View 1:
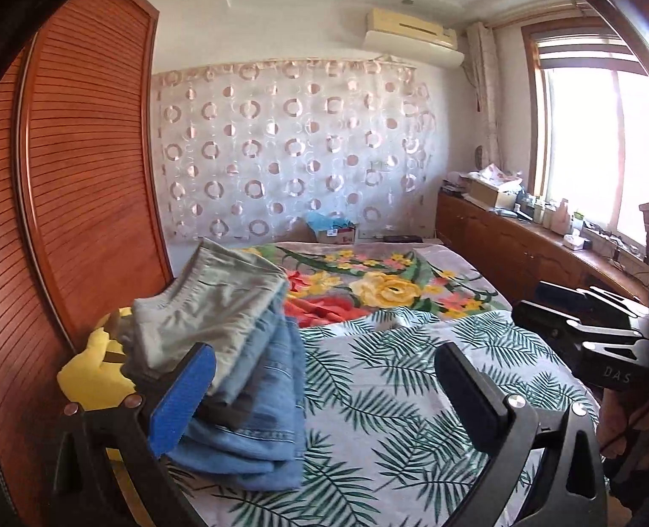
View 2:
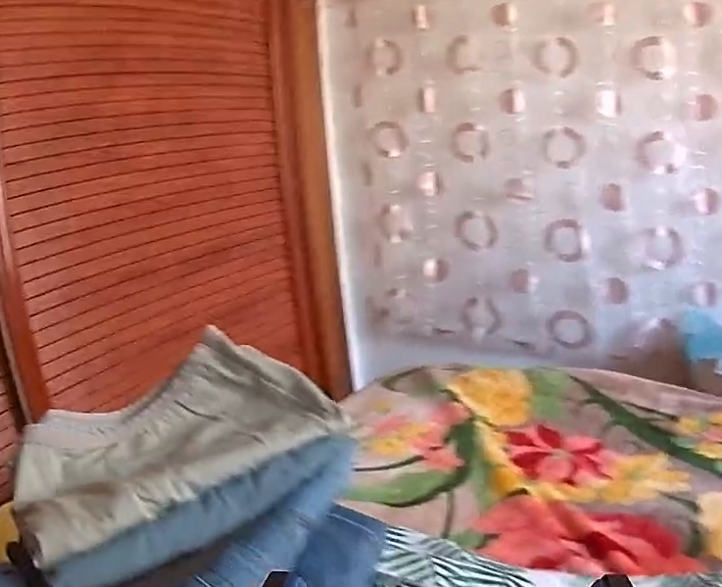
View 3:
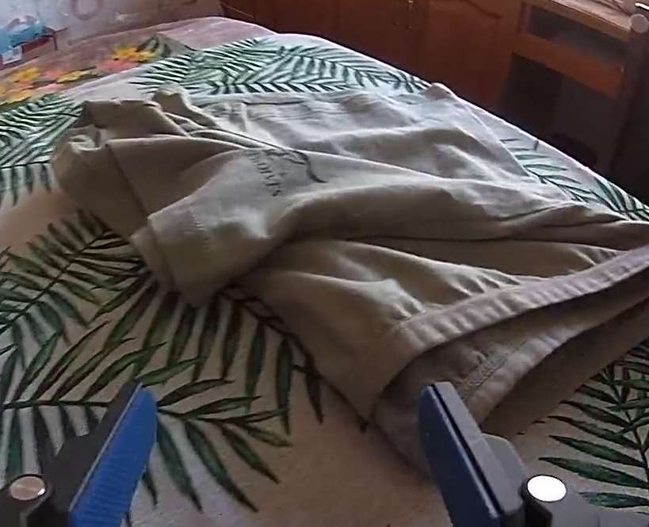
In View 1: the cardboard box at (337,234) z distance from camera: 1.9 metres
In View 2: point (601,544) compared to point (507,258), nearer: point (601,544)
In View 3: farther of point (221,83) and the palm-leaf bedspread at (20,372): point (221,83)
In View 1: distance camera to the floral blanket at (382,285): 1.1 metres
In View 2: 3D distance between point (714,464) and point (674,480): 0.1 metres
